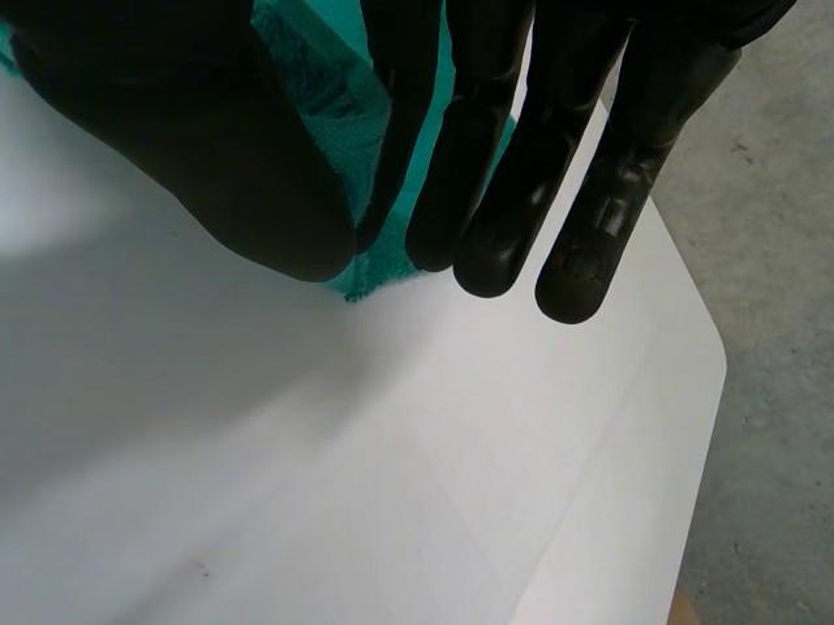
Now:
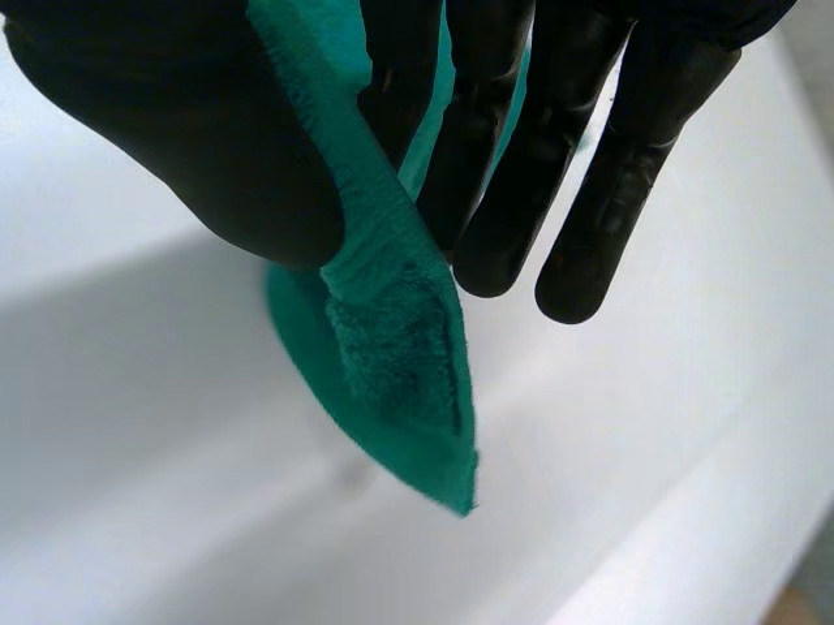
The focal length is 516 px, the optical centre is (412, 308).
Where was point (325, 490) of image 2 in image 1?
[158, 581]
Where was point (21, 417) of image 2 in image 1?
out of view
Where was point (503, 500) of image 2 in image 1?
[405, 546]
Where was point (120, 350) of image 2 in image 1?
out of view
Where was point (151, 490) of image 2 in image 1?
out of view
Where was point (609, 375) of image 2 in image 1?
[500, 383]
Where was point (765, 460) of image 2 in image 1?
[646, 454]
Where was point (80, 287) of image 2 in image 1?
out of view
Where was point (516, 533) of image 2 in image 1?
[425, 584]
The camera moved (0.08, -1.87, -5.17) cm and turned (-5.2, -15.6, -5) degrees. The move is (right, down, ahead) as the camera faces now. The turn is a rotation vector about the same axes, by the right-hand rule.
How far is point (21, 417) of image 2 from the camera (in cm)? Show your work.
Match in image 1: out of view, so can't triangulate
Depth by eye ≈ 17.9 cm
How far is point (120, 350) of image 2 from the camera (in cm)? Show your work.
Match in image 1: out of view, so can't triangulate
Depth by eye ≈ 19.6 cm
